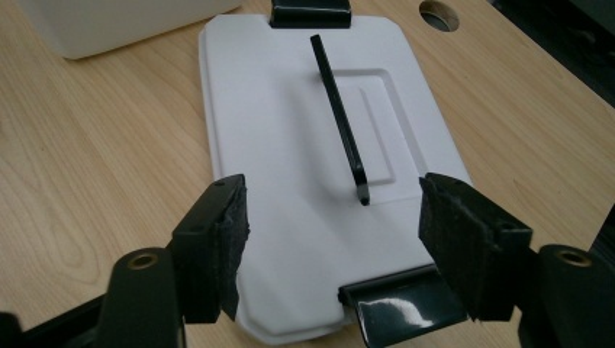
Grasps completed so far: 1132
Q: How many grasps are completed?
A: 1132 grasps
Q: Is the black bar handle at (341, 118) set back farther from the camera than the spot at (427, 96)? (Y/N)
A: N
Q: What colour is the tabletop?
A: Light wood brown
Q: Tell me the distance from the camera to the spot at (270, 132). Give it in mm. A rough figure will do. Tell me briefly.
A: Estimated at 209 mm.
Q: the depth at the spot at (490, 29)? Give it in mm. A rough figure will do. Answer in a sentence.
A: It's roughly 365 mm from the lens.
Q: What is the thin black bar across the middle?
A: It is a handle.
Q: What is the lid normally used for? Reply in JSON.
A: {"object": "lid", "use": "covering and closing a container"}
